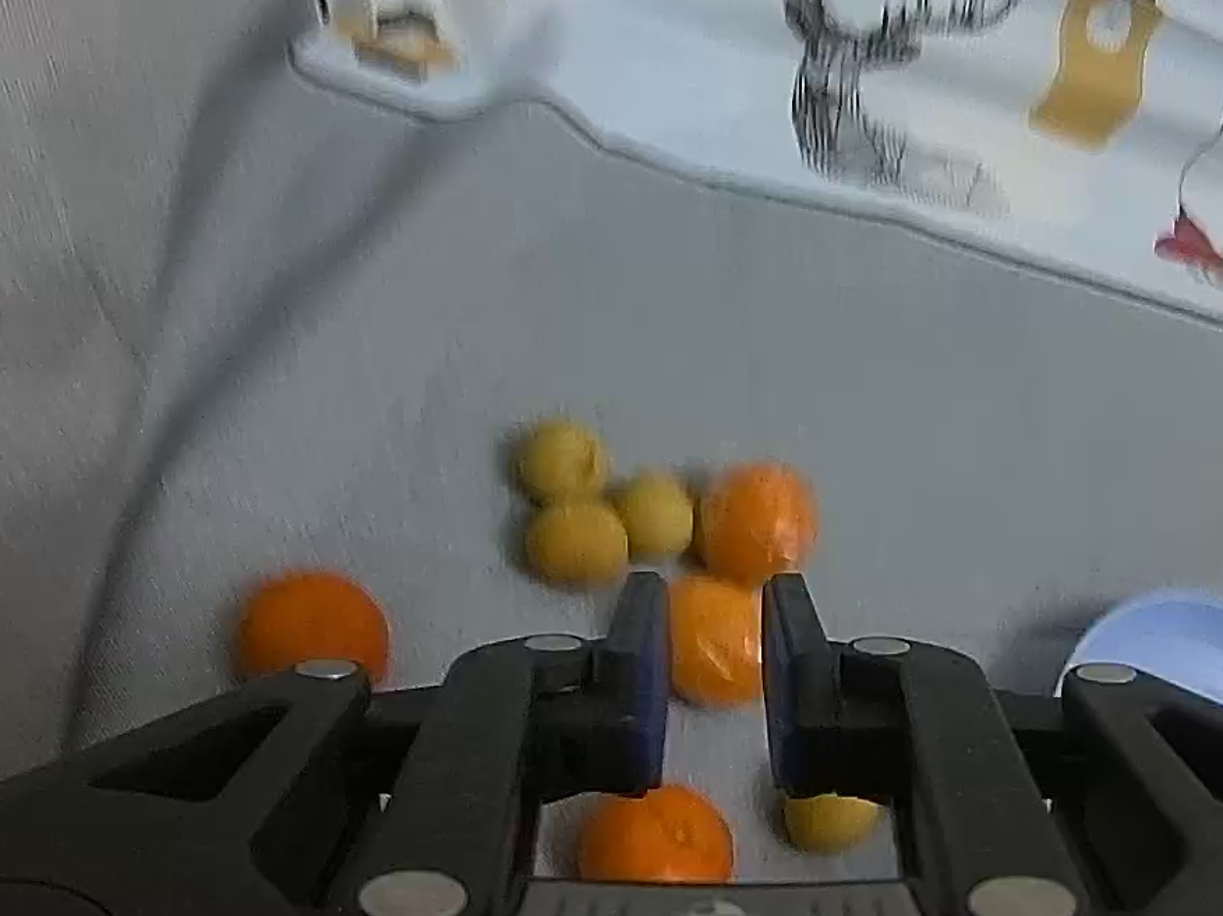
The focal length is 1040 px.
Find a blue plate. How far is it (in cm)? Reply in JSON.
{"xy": [1213, 657], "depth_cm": 36.7}
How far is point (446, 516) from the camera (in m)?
0.30
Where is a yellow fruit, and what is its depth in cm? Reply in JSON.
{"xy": [826, 820], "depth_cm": 26.3}
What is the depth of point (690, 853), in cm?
23.2
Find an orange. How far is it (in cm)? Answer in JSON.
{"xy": [711, 657], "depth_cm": 27.6}
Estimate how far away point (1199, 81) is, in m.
0.59
